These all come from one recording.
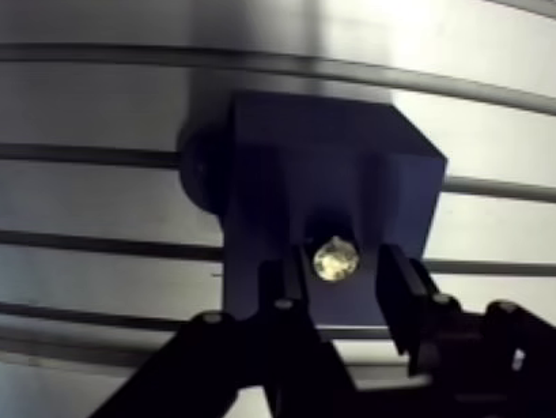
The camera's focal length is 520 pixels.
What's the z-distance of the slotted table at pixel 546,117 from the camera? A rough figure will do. 10 inches
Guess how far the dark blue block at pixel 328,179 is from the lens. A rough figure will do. 7 inches
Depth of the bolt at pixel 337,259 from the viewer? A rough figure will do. 7 inches
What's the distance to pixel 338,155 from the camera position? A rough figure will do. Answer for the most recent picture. 7 inches
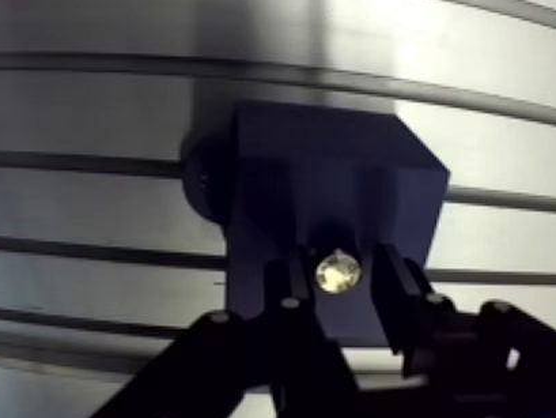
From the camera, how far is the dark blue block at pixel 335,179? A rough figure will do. 7 inches
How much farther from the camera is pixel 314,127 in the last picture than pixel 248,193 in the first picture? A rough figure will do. 1 inch
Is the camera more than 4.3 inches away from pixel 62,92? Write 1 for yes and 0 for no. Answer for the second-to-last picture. 1
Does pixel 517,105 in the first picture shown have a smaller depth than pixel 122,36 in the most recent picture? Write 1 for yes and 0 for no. 0
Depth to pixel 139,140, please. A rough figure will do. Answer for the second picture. 9 inches
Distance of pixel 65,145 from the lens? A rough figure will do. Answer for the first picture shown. 9 inches
